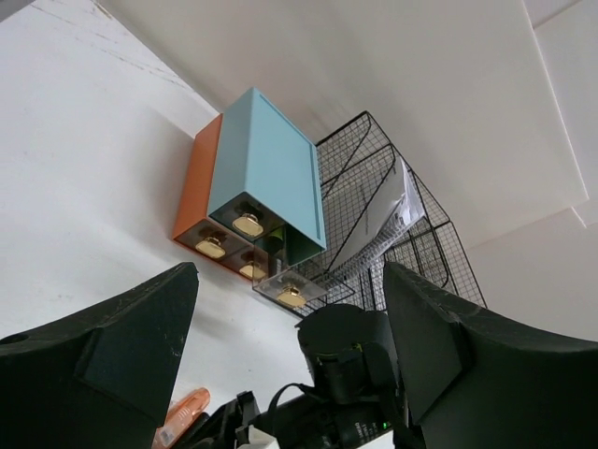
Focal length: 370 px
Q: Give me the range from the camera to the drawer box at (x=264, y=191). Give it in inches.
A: 18.2
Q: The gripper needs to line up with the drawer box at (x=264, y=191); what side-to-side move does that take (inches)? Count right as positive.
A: -1.6
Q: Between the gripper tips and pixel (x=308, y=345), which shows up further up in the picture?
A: the gripper tips
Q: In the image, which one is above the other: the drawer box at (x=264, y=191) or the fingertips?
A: the drawer box at (x=264, y=191)
